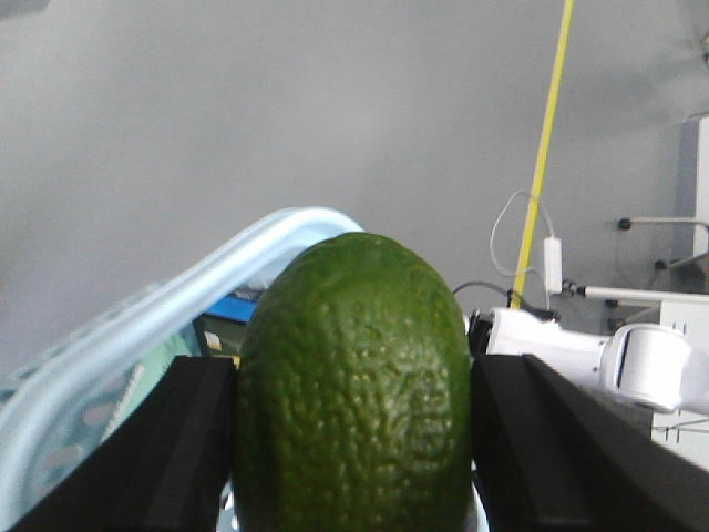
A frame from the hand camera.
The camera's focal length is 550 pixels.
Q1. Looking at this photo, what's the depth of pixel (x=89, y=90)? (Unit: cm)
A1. 108.3 cm

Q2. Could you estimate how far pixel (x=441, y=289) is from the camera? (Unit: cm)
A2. 12.0 cm

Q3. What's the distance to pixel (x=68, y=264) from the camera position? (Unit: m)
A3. 1.023 m

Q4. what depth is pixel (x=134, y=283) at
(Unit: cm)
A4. 110.2 cm

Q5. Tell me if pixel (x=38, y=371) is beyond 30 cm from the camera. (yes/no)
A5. no

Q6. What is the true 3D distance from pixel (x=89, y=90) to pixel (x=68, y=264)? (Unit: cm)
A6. 34.7 cm

